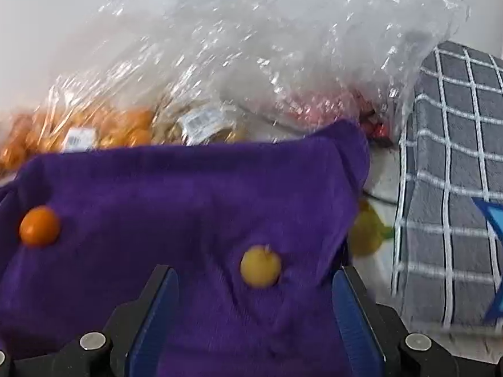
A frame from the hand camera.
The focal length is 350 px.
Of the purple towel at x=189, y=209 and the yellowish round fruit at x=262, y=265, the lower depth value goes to the yellowish round fruit.
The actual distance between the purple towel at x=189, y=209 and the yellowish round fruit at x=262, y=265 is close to 104 millimetres.
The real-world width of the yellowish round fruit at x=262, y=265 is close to 28 millimetres.
